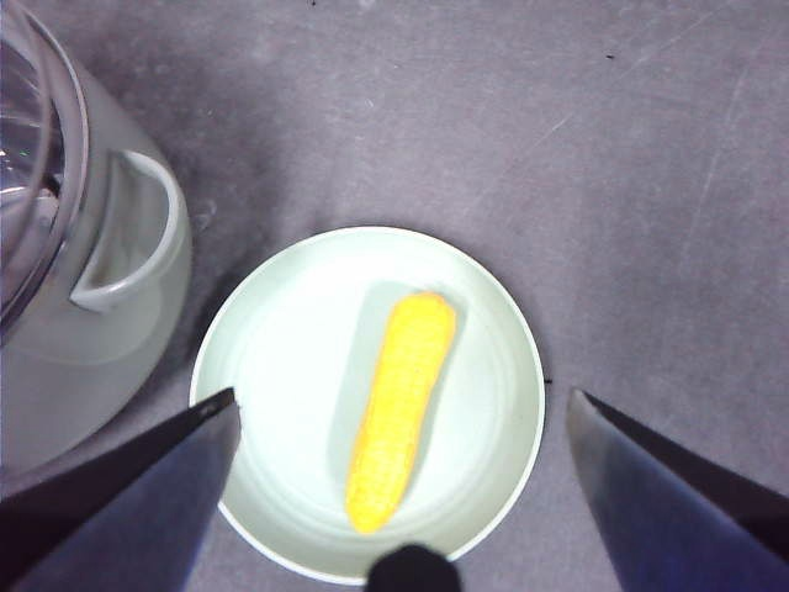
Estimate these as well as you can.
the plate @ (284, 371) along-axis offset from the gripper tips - 18.7cm
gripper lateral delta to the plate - 7.3cm to the left
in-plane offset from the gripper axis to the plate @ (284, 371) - 7.3cm to the left, 9.6cm down
